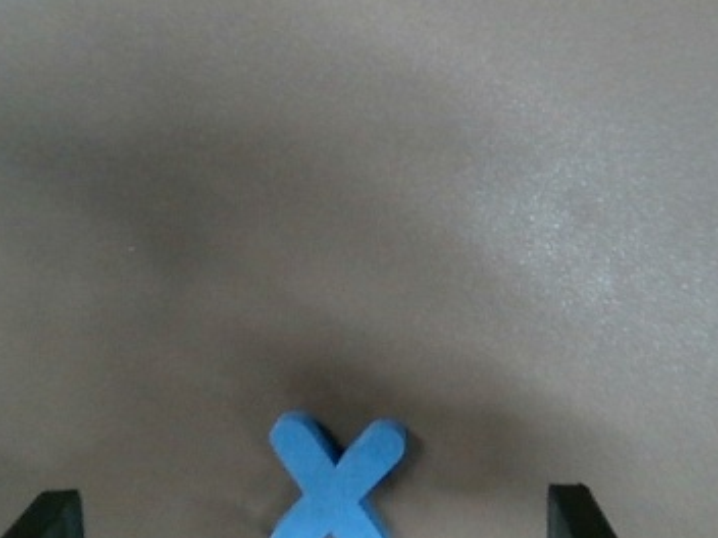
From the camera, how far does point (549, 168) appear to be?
17.1cm

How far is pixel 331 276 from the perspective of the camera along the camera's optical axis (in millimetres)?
176

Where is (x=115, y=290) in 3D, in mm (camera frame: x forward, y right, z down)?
(178, -55, 5)

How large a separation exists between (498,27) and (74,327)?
0.115 meters

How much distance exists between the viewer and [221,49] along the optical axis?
0.171m

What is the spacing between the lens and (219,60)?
0.171 meters

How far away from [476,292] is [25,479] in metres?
0.111

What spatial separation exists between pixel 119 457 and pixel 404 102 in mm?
103

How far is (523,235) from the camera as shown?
0.568 ft

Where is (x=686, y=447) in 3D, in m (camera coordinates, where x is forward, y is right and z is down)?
(0.178, 0.073, 0.040)

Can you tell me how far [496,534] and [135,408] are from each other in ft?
0.284

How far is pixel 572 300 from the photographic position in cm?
17.5

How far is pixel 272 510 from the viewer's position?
7.22 inches

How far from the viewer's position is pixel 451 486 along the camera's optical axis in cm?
18.1

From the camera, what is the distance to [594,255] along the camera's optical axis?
173mm

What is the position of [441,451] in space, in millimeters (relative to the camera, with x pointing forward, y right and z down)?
(180, 19, 41)

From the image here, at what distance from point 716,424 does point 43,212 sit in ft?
0.517
